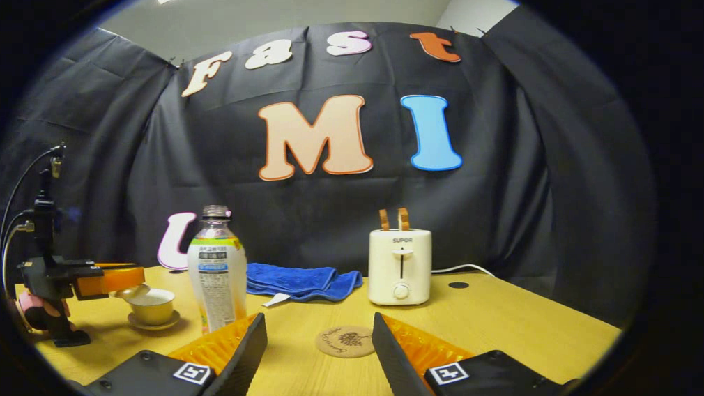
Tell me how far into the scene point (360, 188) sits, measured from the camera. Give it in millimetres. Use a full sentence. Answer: Point (360, 188) has a depth from the camera of 755 mm.
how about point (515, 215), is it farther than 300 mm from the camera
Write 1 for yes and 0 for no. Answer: 1
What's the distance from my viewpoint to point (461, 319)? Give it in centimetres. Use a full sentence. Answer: From the lens, point (461, 319) is about 32.0 cm away.
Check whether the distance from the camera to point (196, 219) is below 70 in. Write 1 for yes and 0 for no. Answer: 1
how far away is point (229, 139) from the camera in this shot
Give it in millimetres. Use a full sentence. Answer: The depth of point (229, 139) is 824 mm.
